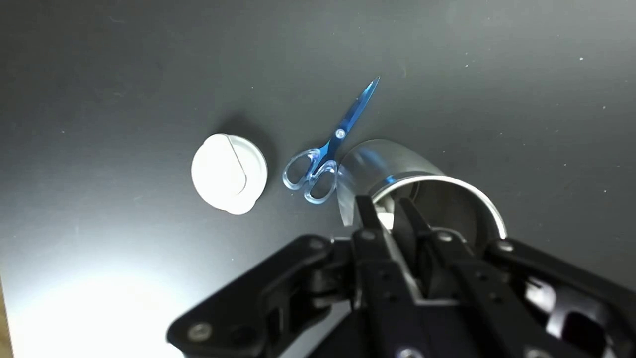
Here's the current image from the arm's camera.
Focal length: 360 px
### How far should the jaws open to grab the round white lid near (230,174)?
88 millimetres

### Can you tell how far the round white lid near (230,174) is from the camera?
That's 418 millimetres.

